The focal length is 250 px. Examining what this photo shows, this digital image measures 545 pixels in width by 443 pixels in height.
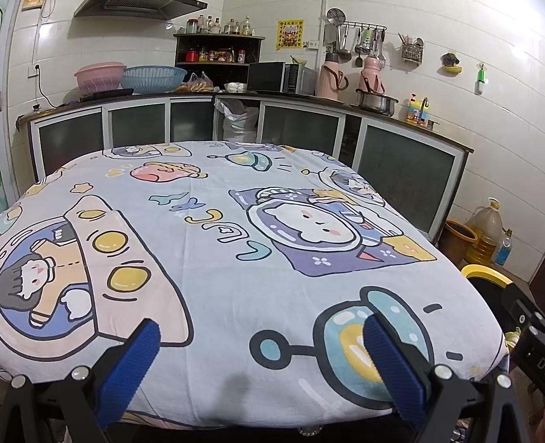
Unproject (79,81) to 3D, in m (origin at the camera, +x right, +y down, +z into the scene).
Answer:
(-1.192, -0.939, 1.073)

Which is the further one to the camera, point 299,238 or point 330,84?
point 330,84

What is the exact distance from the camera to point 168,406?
0.127 m

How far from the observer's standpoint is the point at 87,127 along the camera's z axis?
3.592ft

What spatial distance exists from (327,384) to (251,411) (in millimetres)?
58

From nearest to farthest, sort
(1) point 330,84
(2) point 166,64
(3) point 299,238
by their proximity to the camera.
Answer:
(3) point 299,238, (1) point 330,84, (2) point 166,64

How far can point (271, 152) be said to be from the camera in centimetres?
77.4

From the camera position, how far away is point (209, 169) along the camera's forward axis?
0.554 meters

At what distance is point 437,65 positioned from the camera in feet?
4.339

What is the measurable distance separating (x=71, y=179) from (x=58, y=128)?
0.973 m

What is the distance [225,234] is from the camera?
314 millimetres

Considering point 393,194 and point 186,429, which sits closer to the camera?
point 186,429

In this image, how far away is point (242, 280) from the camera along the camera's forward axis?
239 millimetres

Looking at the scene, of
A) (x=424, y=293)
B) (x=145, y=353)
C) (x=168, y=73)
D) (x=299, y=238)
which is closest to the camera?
(x=145, y=353)

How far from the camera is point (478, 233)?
1397 millimetres

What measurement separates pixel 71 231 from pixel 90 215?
5.0 cm

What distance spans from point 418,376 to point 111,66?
70.59 inches

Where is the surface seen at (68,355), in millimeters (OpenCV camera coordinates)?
(-161, 101, 130)

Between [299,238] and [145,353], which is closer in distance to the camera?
[145,353]

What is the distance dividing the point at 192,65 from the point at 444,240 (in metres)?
2.532

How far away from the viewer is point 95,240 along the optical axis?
0.866ft

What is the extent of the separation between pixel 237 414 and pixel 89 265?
0.219m

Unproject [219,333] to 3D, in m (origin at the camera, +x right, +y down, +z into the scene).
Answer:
(-0.040, 0.085, 0.177)
